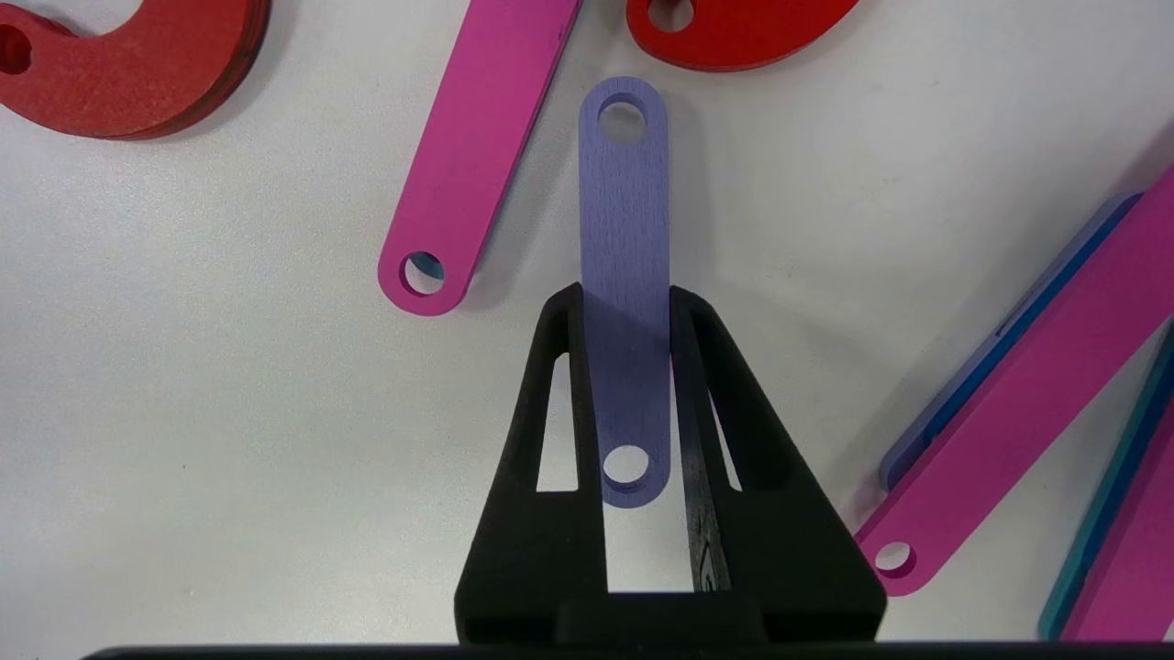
> Roughly how long would you say the short purple strip at 623,203 is?
[A] 19.0 cm
[B] 8.9 cm
B
> The pink strip at 487,138 is how far from the camera?
[A] 7.0 cm
[B] 12.2 cm
[C] 2.3 cm
[D] 4.0 cm
B
> How far does the short purple strip at 623,203 lie from the point of view of this shot?
[A] 5.3 cm
[B] 25.3 cm
[C] 2.4 cm
[D] 11.6 cm
D
> The short purple strip at 623,203 width?
1.7 cm
